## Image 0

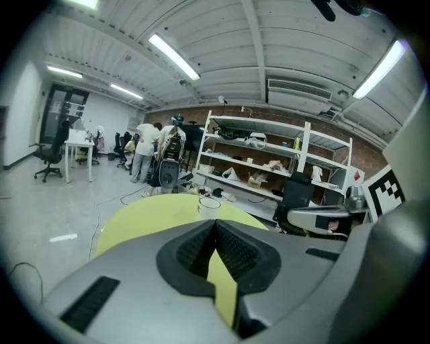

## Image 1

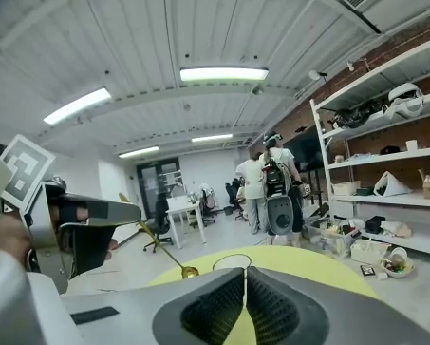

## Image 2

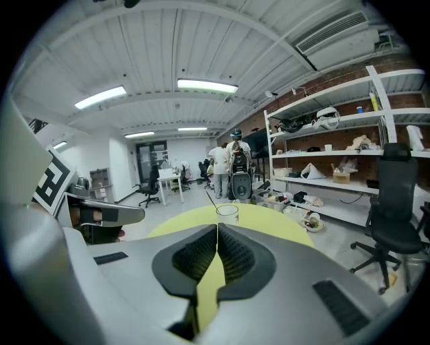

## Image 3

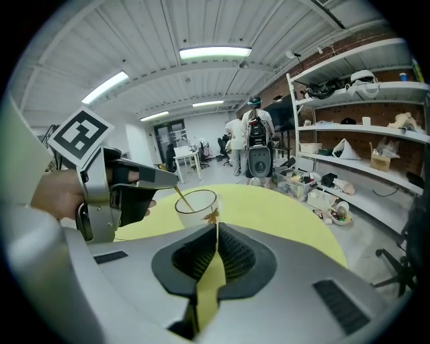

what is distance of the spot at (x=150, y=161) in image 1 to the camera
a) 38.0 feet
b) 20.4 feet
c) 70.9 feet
b)
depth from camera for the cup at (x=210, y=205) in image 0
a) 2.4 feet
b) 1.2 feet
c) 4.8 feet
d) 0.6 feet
b)
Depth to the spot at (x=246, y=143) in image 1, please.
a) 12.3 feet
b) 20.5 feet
b)
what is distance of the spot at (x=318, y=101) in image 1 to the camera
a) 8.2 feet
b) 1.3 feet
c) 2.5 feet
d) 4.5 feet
a)
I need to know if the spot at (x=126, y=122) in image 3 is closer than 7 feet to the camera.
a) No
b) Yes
a)
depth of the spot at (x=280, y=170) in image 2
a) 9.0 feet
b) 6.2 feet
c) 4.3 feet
b)
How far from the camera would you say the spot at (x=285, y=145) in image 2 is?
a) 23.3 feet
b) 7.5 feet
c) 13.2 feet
b)
